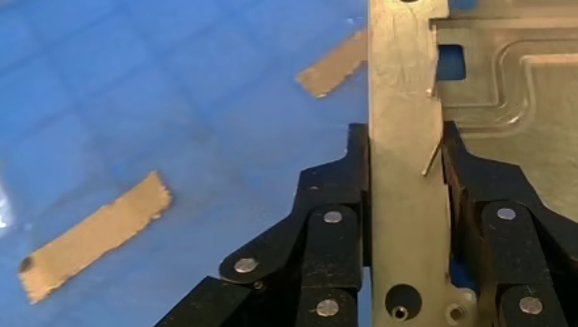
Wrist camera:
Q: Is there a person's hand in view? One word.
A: No
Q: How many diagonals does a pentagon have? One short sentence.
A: A pentagon has five diagonals.
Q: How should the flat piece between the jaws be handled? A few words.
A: Grip firmly, keep it level.
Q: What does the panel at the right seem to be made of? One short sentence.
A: It seems to be made of metal.
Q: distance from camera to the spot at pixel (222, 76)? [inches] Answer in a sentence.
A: Relative to the camera, the spot at pixel (222, 76) sits at a depth of 10.8 inches.
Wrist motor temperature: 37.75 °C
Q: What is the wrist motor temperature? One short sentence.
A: The wrist motor temperature is 37.75 °C.
